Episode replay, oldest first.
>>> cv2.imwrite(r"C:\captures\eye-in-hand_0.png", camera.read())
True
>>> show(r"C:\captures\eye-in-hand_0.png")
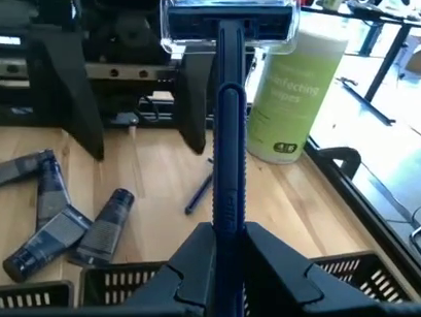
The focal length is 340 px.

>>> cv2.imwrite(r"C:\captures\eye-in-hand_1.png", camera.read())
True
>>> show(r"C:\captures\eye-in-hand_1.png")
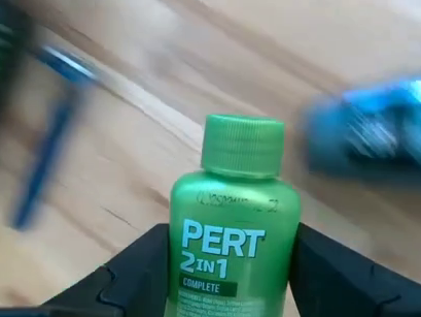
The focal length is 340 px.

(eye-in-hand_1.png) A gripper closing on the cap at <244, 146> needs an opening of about 2.1cm.
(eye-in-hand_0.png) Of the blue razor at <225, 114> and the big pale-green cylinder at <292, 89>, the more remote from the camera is the big pale-green cylinder.
